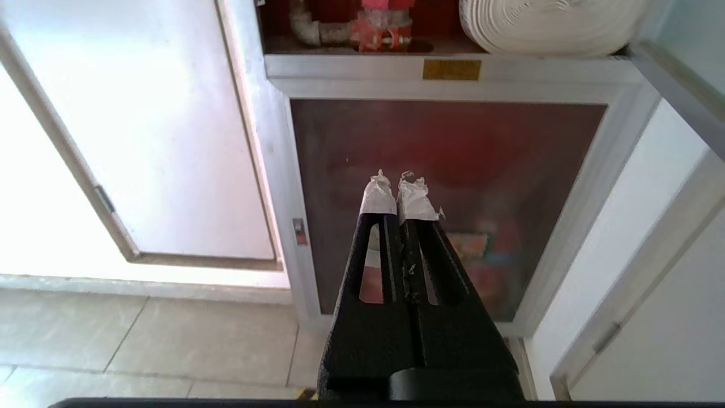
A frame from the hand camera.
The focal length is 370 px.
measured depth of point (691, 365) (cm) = 55
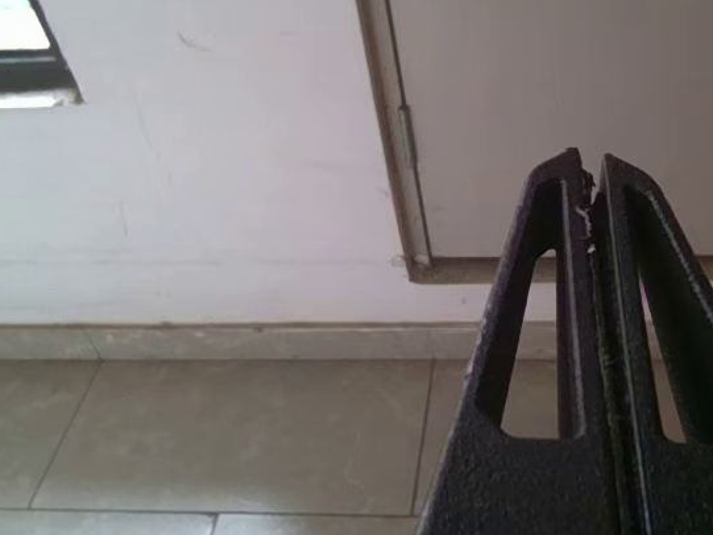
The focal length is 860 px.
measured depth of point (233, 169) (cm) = 129
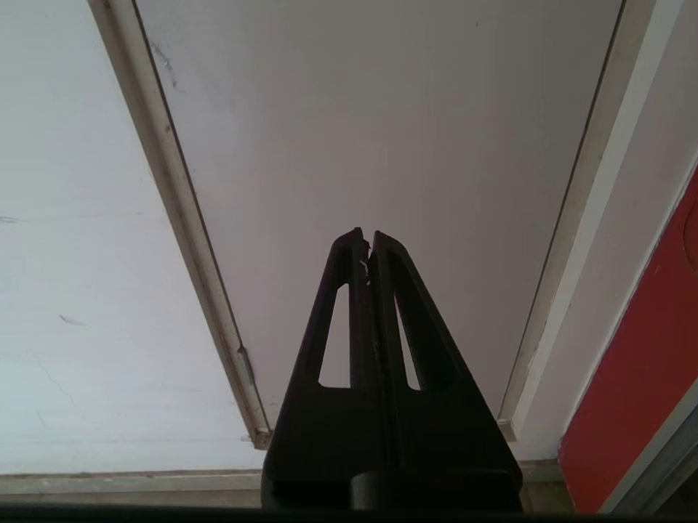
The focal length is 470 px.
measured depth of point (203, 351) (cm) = 81
